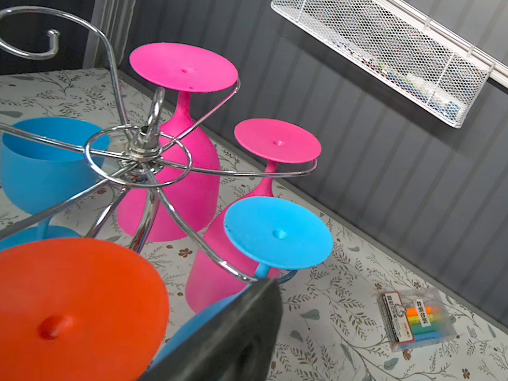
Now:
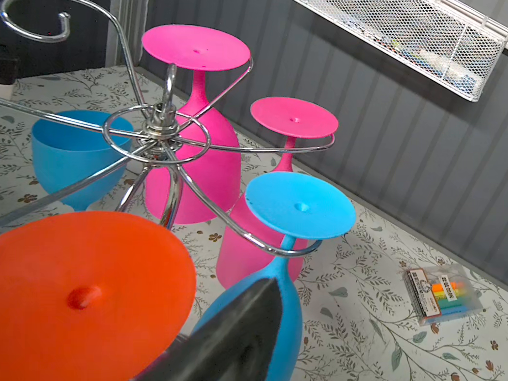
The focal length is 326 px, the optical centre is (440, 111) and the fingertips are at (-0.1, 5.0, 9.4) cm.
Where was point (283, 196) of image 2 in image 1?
[261, 223]
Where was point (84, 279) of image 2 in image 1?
[56, 308]
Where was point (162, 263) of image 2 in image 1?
[135, 292]
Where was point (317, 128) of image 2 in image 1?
[299, 153]
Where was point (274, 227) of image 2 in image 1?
[249, 254]
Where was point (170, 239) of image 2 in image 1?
[144, 266]
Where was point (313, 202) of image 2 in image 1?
[292, 230]
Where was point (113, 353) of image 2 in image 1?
out of view
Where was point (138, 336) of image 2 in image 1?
[107, 366]
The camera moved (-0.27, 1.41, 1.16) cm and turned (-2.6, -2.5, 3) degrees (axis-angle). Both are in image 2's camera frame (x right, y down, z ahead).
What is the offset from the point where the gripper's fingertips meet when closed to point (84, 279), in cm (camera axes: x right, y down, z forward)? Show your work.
Match in image 1: (56, 308)
Lens distortion: small
Without the rotation = (56, 308) rotated by (2.6, 2.5, -3) degrees = (107, 298)
Disparity in x = 107 − 84 = 23 px
Pixels from centre = 107 − 440 = -333 px
Depth = (focal length × move right − pixels from centre × move ahead) ÷ disparity = (326 × (-0.27) − (-333) × 1.16) ÷ 23 = (-88.02 − (-386.28)) ÷ 23 = 298.26 ÷ 23 = 13.0 cm
Right of the camera ≈ -14.3 cm
Down from the camera ≈ 6.3 cm
Offset = (right, down, depth) − fingertips = (-14.3, 6.3, 13.0) − (-0.1, 5.0, 9.4) = (-14.2, 1.3, 3.6) cm
If I closed now, would that point be between the fingertips? no
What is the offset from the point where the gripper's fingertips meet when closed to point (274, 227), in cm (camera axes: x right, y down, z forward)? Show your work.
Match in image 1: (249, 254)
Lens distortion: small
Without the rotation = (249, 254) rotated by (2.6, 2.5, -3) degrees = (278, 243)
Disparity in y = 243 − 227 = 16 px
Pixels from centre = 243 − 111 = 132 px
Depth = (focal length × move down − pixels from centre × move ahead) ÷ disparity = (326 × 1.41 − 132 × 1.16) ÷ 16 = (459.66 − 153.12) ÷ 16 = 306.54 ÷ 16 = 19.2 cm
Right of the camera ≈ -9.8 cm
Down from the camera ≈ 6.4 cm
Offset = (right, down, depth) − fingertips = (-9.8, 6.4, 19.2) − (-0.1, 5.0, 9.4) = (-9.7, 1.4, 9.8) cm
If I closed now, would that point be between the fingertips? no
